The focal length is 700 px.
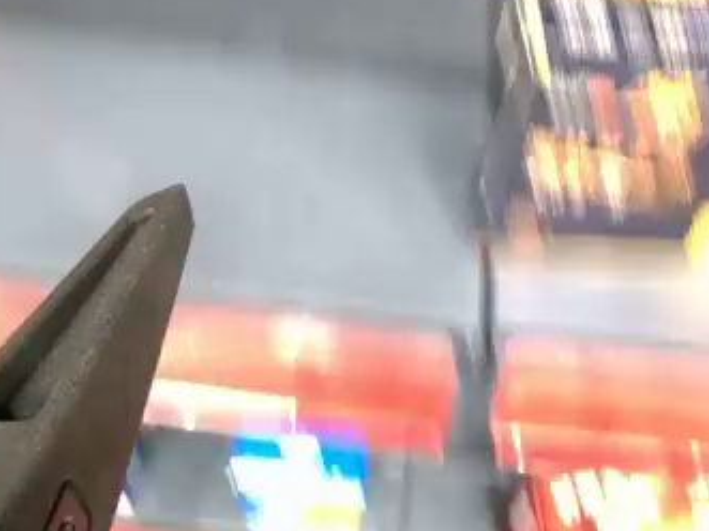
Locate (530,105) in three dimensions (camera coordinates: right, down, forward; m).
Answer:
(0.058, -0.052, 0.223)

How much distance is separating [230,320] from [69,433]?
20.0cm

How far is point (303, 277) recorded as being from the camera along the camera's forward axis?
286 millimetres

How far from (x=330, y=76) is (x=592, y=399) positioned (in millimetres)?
197

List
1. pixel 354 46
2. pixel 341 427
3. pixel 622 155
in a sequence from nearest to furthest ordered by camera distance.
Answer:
pixel 622 155 < pixel 341 427 < pixel 354 46

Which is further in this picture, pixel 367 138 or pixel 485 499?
pixel 485 499

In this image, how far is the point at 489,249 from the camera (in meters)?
0.294

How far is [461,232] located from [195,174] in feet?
0.390

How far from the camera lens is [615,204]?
0.261 metres

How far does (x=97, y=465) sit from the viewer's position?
8.8cm

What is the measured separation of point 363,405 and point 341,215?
8.0 centimetres

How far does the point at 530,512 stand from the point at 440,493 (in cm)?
10.0

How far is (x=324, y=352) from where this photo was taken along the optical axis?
0.279 m

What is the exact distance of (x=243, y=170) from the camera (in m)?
0.315

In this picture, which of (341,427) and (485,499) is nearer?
(341,427)

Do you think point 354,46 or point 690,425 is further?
point 354,46

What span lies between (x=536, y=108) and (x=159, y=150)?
0.174 m

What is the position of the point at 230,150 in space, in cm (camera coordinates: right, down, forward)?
(-5.5, -5.2, 32.0)

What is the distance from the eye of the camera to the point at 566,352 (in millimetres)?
273

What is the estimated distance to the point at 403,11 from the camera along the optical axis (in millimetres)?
376

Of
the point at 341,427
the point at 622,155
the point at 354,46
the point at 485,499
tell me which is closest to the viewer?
the point at 622,155

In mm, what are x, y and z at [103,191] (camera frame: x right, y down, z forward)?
(-106, -32, 306)

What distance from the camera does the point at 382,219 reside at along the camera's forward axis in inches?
11.89
